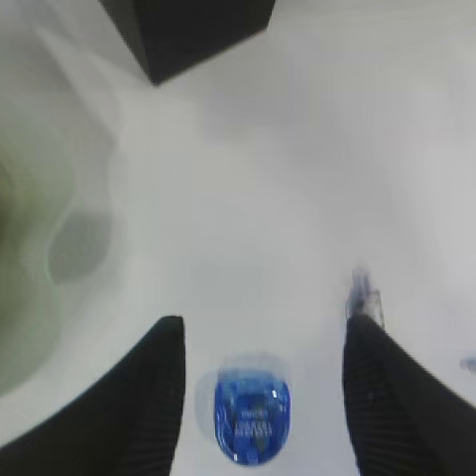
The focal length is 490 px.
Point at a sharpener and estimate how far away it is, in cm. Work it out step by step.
Position in the image: (254, 416)
Endpoints: (213, 416), (290, 416)
Span in the image = 290 - 213 = 77 px
Real span: about 3.7 cm
Depth = focal length * real span / span in the image = 490 * 3.7 / 77 = 23.5 cm
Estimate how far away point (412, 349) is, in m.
0.258
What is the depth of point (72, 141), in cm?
24.3
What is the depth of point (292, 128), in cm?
25.7
